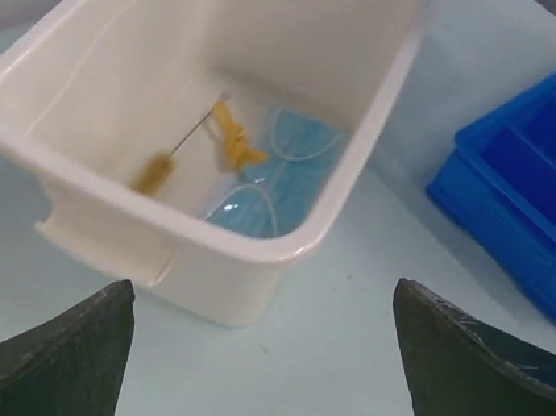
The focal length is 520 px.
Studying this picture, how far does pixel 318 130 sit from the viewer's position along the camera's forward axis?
560 millimetres

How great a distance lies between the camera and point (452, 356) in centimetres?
10.1

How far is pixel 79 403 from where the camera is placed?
10.3 cm

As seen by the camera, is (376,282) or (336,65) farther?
(336,65)

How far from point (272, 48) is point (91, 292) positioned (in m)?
0.32

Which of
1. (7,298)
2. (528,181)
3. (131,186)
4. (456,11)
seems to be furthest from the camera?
(456,11)

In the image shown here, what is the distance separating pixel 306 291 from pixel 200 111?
22.8 centimetres

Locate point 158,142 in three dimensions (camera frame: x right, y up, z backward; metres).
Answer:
(-0.121, 0.066, -0.520)

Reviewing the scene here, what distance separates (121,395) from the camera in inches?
15.34

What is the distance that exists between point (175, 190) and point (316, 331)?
0.19 m

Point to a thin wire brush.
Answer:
(160, 170)

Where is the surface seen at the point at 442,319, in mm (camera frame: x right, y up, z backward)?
(35, -24, -108)

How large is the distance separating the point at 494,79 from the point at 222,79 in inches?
13.52

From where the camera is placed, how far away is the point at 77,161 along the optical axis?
421 millimetres

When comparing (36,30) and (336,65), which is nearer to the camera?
(36,30)

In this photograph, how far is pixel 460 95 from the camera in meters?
0.63

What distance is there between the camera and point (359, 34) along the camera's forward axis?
0.50m

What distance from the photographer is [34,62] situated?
1.110 ft
